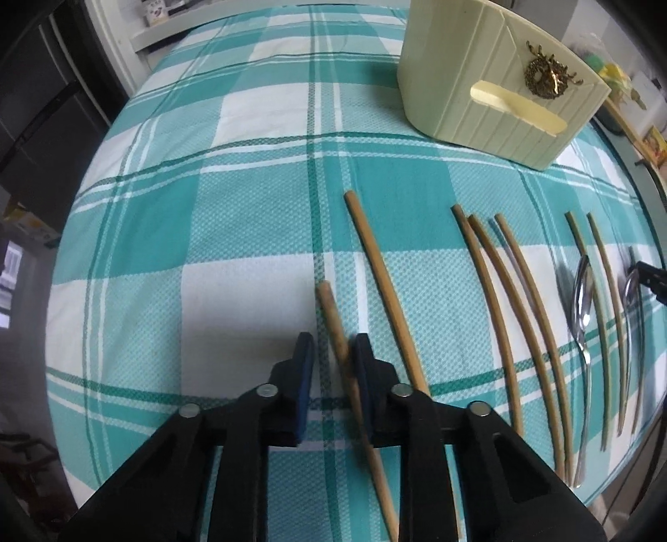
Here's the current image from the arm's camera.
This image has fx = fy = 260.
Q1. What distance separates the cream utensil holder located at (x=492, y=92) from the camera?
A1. Roughly 4.5 inches.

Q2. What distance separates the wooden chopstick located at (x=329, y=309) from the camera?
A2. Roughly 5.0 inches.

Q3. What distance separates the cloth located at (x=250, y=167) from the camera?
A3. Roughly 6.1 inches.

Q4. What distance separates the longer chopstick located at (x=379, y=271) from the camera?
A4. Roughly 5.2 inches.

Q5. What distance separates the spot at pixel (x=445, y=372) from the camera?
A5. Roughly 4.6 inches.

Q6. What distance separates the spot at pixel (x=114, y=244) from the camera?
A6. Roughly 5.4 inches.

